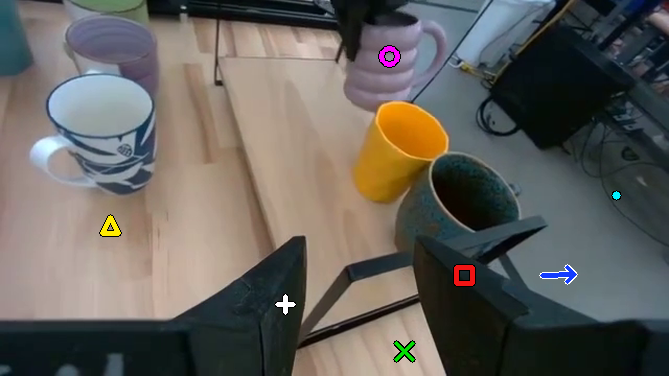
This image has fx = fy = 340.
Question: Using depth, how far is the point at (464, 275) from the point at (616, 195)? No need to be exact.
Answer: 279 centimetres

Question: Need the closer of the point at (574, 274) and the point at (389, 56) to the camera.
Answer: the point at (389, 56)

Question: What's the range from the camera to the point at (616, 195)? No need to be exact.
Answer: 219 centimetres

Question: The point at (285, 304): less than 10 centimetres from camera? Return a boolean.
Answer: true

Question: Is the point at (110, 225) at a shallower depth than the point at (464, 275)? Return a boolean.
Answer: false

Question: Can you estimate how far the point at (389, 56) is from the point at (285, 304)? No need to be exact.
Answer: 35 centimetres

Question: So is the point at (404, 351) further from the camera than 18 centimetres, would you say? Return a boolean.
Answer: true

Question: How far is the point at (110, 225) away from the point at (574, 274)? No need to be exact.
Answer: 198 centimetres

